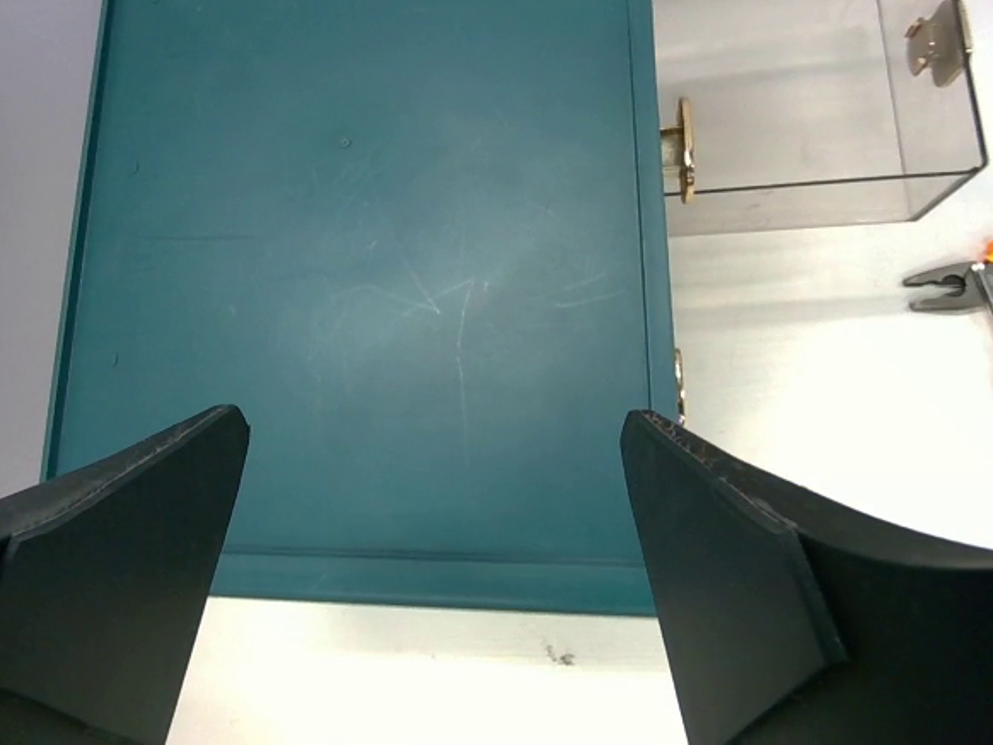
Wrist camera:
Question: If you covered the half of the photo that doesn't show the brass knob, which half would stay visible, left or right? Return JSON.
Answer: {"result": "right"}

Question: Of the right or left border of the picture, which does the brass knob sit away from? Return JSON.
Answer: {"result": "left"}

